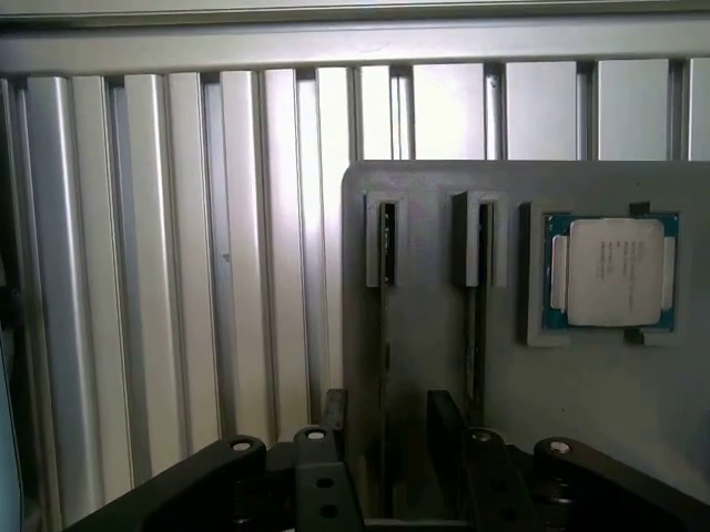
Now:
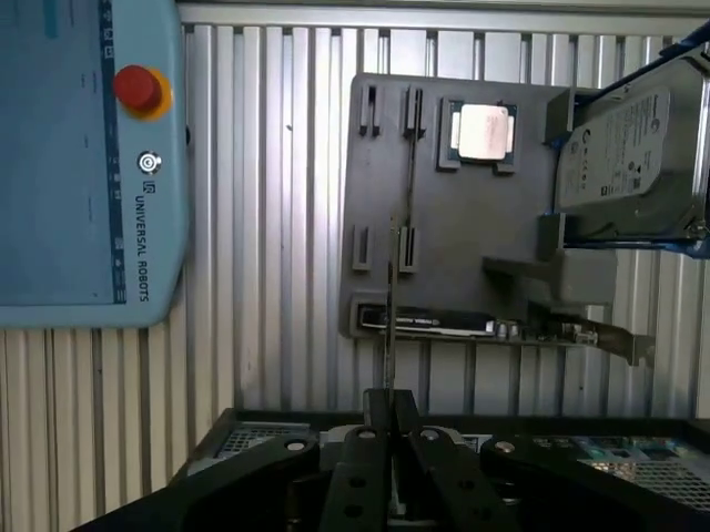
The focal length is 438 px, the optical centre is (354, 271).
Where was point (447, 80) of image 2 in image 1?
[536, 165]
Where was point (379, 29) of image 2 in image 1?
[391, 65]
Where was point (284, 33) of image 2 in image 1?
[205, 81]
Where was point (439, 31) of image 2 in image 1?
[508, 63]
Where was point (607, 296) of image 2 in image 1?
out of view
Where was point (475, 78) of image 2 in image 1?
[581, 146]
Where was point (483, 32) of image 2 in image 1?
[593, 61]
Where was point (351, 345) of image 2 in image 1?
out of view
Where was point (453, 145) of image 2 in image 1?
[554, 303]
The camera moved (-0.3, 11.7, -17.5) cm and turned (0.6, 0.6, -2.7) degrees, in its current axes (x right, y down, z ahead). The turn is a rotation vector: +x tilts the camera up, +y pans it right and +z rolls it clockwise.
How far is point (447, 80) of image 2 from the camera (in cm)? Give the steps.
In image 1: (536, 165)
Lens distortion: small
With the camera's turn undone = (536, 165) rotated by (-0.6, -0.6, 2.7) degrees = (535, 179)
Disparity in y = 179 - 80 = 99 px
Pixels from centre = 179 - 271 = -92 px
Depth = (focal length × move down - pixels from centre × move ahead) / disparity = (438 × 11.7 - (-92) × (-17.5)) / 99 = (5124.6 - 1610) / 99 = 3514.6 / 99 = 35.5 cm
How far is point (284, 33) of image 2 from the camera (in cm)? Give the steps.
In image 1: (205, 81)
Lens distortion: small
With the camera's turn undone = (205, 81) rotated by (-0.6, -0.6, 2.7) degrees = (210, 79)
Disparity in x = 210 - 284 = -74 px
Pixels from centre = 210 - 354 = -144 px
Depth = (focal length × move right - pixels from centre × move ahead) / disparity = (438 × (-0.3) - (-144) × (-17.5)) / (-74) = (-131.4 - 2520) / (-74) = -2651.4 / (-74) = 35.8 cm
